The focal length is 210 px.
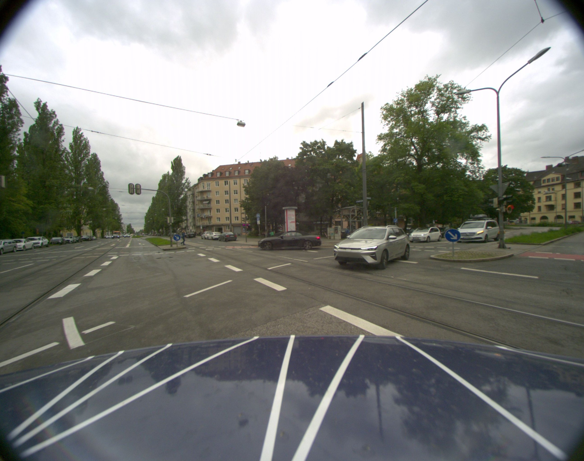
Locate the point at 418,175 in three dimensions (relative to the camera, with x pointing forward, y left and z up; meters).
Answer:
(31.65, -19.31, 8.88)

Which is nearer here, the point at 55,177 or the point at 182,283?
the point at 182,283

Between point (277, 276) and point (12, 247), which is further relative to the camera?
point (12, 247)

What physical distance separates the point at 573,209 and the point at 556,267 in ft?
366

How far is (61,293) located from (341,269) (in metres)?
8.57

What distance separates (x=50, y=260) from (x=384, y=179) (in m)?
37.9

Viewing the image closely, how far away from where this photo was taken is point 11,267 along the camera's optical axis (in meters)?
11.2

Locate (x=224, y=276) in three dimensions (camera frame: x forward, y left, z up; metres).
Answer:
(7.37, 2.45, -1.56)

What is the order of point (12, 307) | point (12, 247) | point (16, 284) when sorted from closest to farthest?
1. point (12, 307)
2. point (16, 284)
3. point (12, 247)

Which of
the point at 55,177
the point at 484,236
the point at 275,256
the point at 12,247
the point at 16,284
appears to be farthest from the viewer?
the point at 55,177

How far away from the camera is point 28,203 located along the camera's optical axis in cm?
4323

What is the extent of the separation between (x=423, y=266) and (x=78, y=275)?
13768mm

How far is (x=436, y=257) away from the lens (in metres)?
9.33

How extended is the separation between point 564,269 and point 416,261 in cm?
431

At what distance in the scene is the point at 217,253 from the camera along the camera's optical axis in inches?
562

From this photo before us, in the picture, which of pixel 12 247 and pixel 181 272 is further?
pixel 12 247

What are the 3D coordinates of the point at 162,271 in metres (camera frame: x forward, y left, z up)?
(8.79, 5.58, -1.65)

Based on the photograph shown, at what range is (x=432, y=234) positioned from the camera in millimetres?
19185

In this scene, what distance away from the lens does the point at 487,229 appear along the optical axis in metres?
16.7

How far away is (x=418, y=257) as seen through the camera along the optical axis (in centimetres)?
1008

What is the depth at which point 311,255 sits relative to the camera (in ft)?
38.7

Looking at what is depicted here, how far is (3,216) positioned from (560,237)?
75.0m

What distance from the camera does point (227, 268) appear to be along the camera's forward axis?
8809 millimetres
